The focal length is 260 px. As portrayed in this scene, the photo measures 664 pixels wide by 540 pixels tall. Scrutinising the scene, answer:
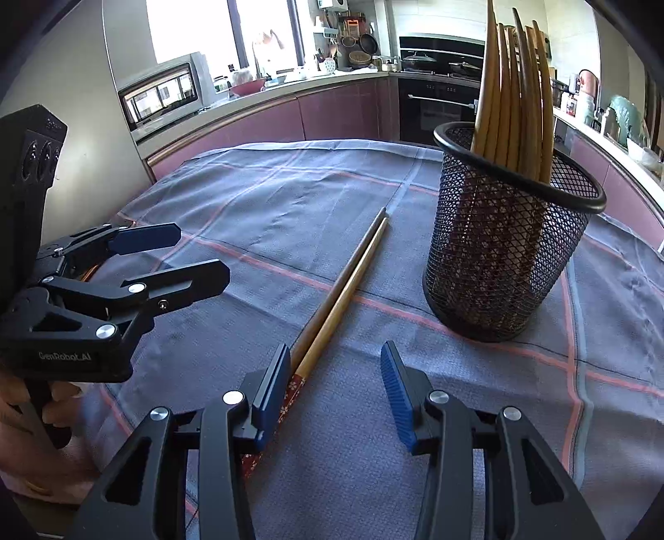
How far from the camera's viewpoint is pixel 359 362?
128mm

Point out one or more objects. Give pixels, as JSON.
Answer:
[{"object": "black mesh holder", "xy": [506, 245]}]

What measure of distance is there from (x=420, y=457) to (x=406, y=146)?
327 millimetres

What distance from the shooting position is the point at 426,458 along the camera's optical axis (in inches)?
3.57

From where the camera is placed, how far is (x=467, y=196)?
89mm

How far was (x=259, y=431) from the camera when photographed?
0.219 feet

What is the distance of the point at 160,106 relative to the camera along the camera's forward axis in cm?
53.3

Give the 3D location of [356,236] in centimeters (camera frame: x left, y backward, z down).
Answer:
(-1.8, -19.5, -3.9)

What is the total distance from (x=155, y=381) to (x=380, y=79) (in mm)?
2330

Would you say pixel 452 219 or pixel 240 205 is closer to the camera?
pixel 452 219

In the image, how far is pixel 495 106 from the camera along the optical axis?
0.304 feet

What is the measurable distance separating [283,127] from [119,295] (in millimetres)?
1043

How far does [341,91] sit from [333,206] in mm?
1387

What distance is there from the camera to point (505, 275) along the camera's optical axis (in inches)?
3.64

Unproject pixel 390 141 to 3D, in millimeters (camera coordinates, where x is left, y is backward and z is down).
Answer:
(-530, -2069, -1369)

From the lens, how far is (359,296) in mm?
157

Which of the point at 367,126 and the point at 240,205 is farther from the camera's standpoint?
the point at 367,126
